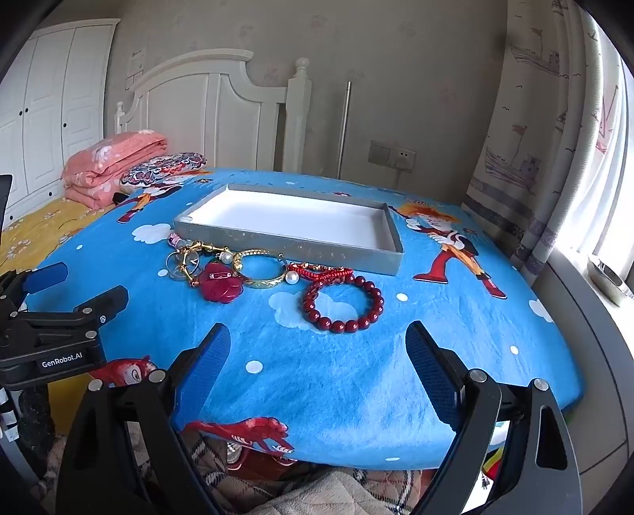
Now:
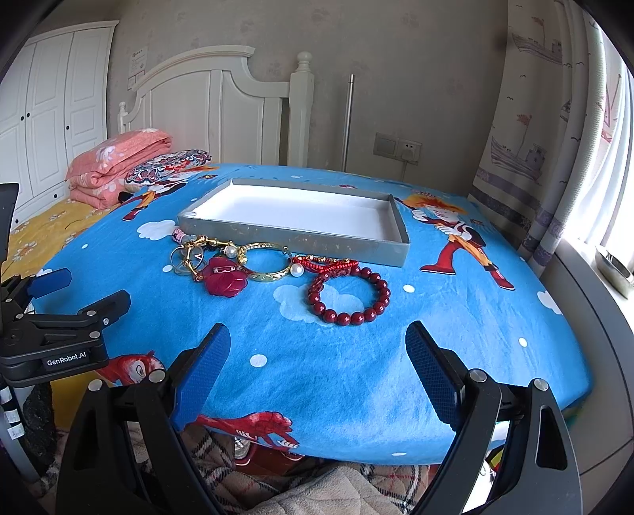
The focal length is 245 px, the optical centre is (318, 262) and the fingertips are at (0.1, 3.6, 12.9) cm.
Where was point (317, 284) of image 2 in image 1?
[311, 292]
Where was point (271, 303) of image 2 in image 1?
[266, 310]
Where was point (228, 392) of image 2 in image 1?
[224, 398]
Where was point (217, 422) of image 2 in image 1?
[212, 427]
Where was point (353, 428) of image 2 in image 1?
[348, 433]
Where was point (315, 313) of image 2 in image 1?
[309, 321]
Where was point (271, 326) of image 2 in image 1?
[266, 332]
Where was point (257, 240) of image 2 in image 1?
[253, 247]
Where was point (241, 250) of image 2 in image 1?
[236, 256]
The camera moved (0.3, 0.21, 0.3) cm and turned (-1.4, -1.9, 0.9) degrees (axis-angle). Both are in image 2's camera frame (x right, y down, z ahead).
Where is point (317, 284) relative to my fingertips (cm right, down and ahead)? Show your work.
In image 1: (311, 292)
Lens distortion: small
With the camera's turn undone = (311, 292) rotated by (1.4, 1.9, -0.9) degrees = (320, 286)
Parallax in x = 320 - 317 = 3 px, too small to triangulate
Estimated depth ≈ 22.5 cm
Right of the camera = (x - centre x) · depth / focal length = (317 - 318) · 22.5 / 245 = -0.1 cm
Down from the camera = (y - centre y) · depth / focal length = (284 - 262) · 22.5 / 245 = 2.0 cm
From the fingertips = (right, down, depth) - fingertips = (-0.1, 2.0, 22.5) - (0.1, 3.6, 12.9) = (-0.2, -1.6, 9.6) cm
Is that point where the fingertips would close? no
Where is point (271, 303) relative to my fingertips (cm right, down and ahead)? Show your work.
In image 1: (266, 310)
Lens distortion: small
With the camera's turn undone = (266, 310) rotated by (1.4, 1.9, -0.9) degrees = (275, 304)
Parallax in x = 275 - 271 = 4 px, too small to triangulate
Estimated depth ≈ 21.4 cm
Right of the camera ≈ -4.2 cm
Down from the camera ≈ 3.7 cm
From the fingertips = (right, down, depth) - fingertips = (-4.2, 3.7, 21.4) - (0.1, 3.6, 12.9) = (-4.3, 0.1, 8.5) cm
Is that point where the fingertips would close? no
